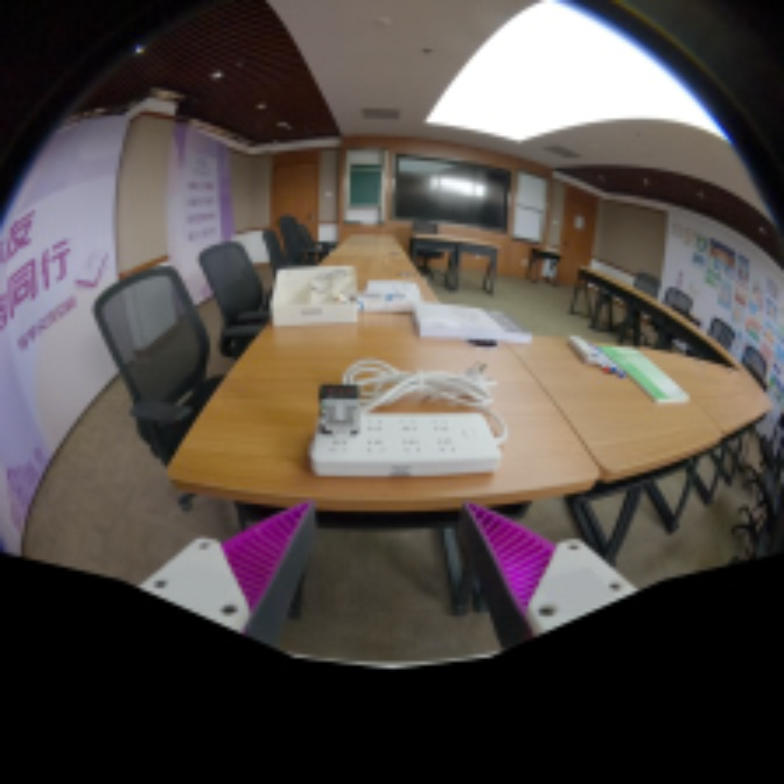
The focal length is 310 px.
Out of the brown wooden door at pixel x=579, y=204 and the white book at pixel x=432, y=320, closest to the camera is the white book.
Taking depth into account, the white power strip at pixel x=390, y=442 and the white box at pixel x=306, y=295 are 21.6 inches apart.
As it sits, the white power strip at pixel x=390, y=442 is 1.1 inches tall.
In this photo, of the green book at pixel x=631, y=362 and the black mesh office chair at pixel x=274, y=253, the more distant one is the black mesh office chair.
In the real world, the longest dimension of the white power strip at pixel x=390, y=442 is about 8.5 inches.
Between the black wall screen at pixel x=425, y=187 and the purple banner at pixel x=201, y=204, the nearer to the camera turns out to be the purple banner.
